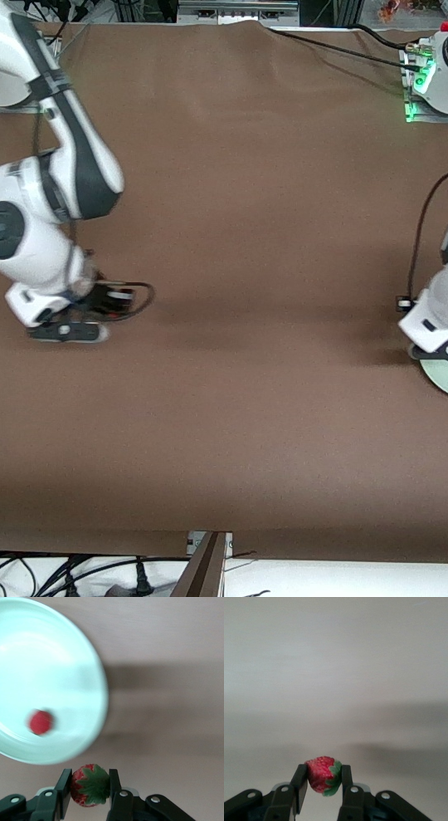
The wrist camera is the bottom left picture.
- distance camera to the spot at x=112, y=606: 18.9 centimeters
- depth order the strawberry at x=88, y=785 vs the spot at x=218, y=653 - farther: the spot at x=218, y=653
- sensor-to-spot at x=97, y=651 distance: 20.6 centimeters
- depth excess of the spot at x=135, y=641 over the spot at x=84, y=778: 6.1 centimeters
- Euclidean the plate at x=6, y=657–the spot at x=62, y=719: 10.1 centimeters
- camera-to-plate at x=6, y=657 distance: 21.1 centimeters
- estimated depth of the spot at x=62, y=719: 23.1 centimeters
